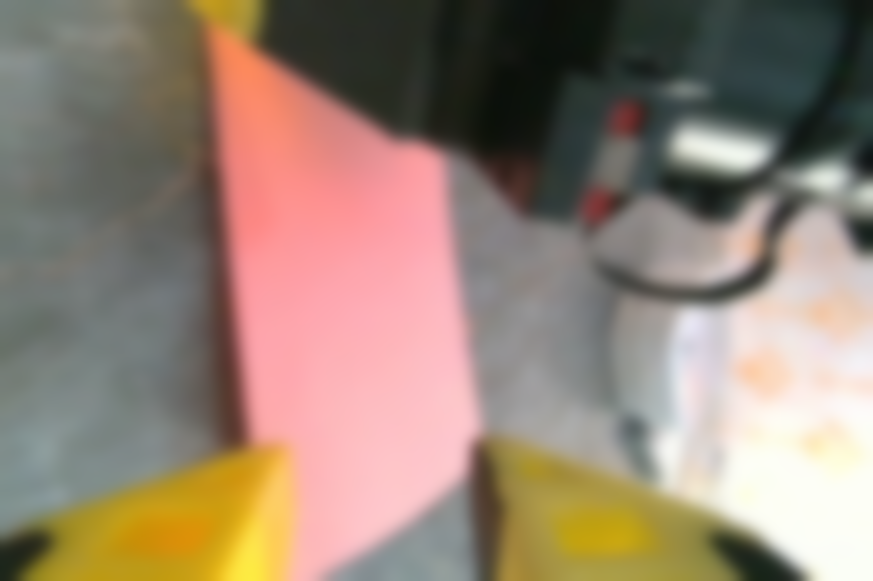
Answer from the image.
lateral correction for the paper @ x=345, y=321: left
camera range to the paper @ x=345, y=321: 181 mm
